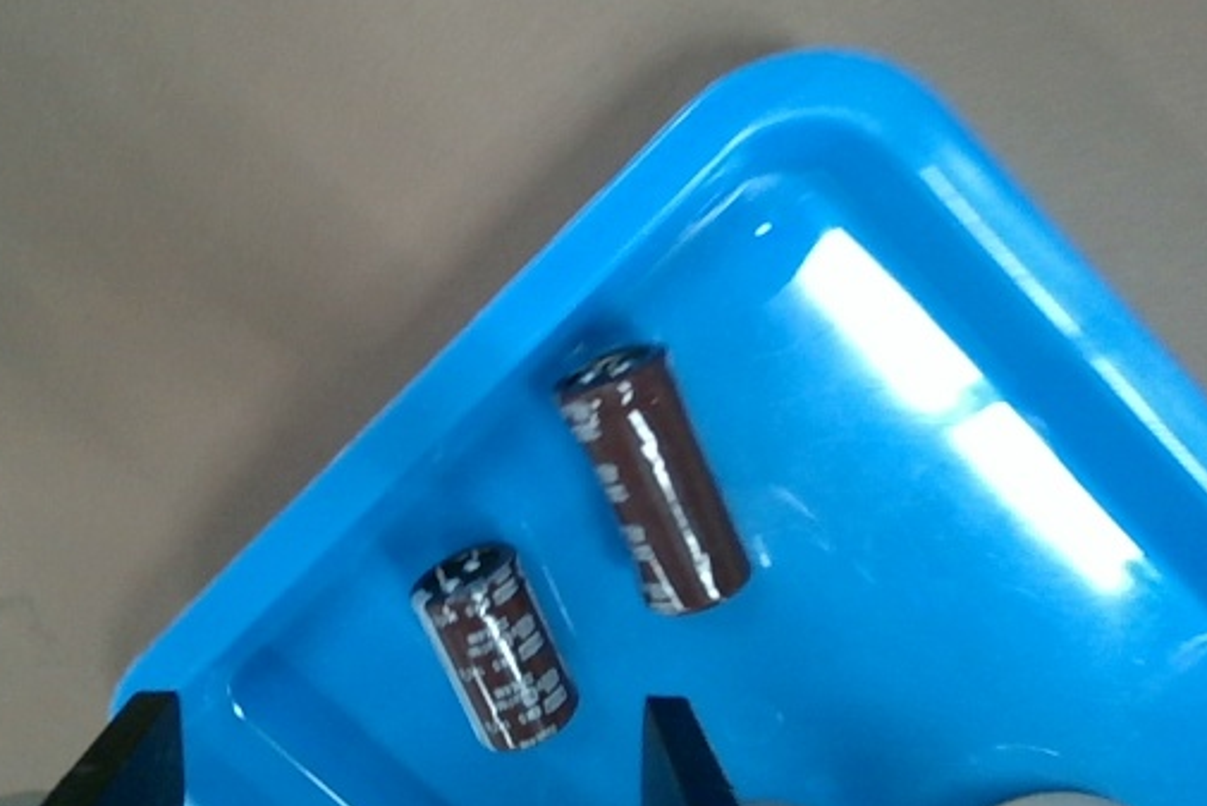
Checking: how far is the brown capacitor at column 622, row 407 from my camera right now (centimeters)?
21.0 centimeters
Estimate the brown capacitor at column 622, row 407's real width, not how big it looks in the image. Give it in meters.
0.023 meters
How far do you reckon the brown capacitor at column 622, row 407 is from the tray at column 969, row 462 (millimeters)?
96 millimeters
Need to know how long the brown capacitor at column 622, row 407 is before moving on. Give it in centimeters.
6.4 centimeters
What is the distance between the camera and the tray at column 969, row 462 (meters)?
0.233 meters
